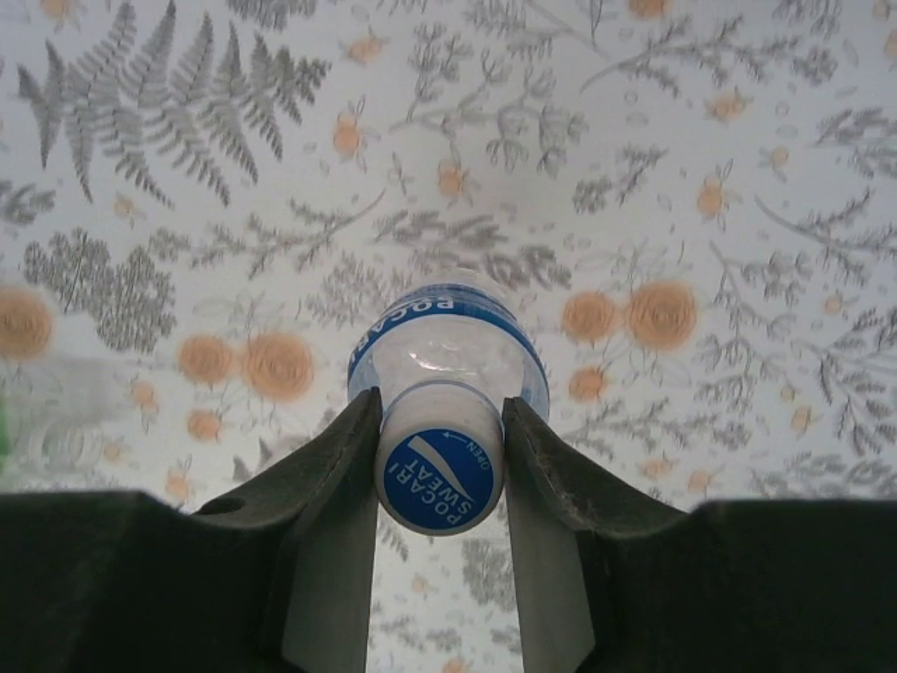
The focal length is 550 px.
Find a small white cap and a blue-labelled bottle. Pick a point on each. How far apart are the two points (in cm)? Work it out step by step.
Small white cap: at (440, 461), depth ≈ 12.4 cm
Blue-labelled bottle: at (446, 351), depth ≈ 15.8 cm
Gap in the image plane ≈ 2.4 cm
Depth gap = 15.8 − 12.4 = 3.4 cm
Straight-line distance = √(gap in the image plane² + depth gap²) = √(2.4² + 3.4²) = 4.2 cm
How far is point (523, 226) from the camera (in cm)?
29.6
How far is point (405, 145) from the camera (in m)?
0.29
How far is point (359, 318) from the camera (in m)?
0.30
